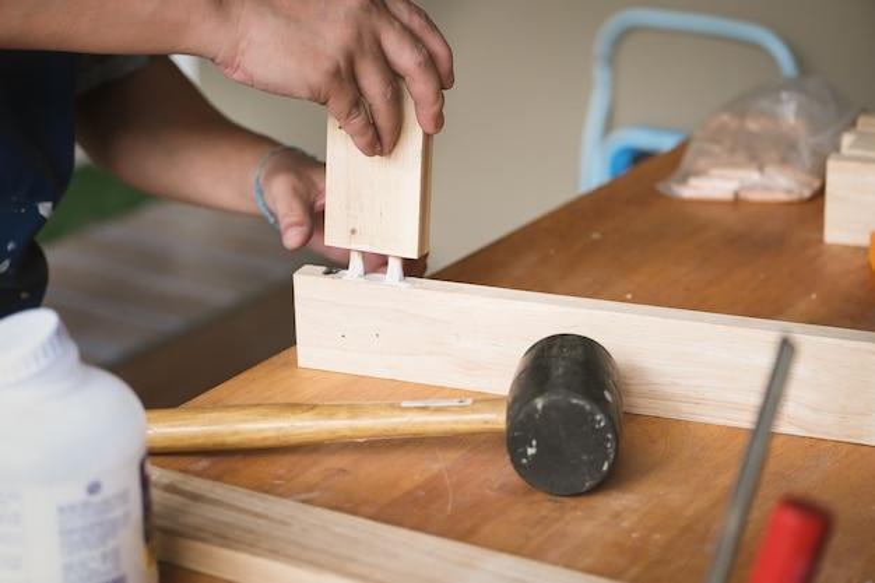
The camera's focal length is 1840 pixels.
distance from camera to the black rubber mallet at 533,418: 106.2 cm
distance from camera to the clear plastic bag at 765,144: 164.5 cm
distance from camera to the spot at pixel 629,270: 139.5 cm
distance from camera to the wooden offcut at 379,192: 123.3 cm
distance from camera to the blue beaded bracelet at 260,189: 142.2 cm
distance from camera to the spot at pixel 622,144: 230.1 cm
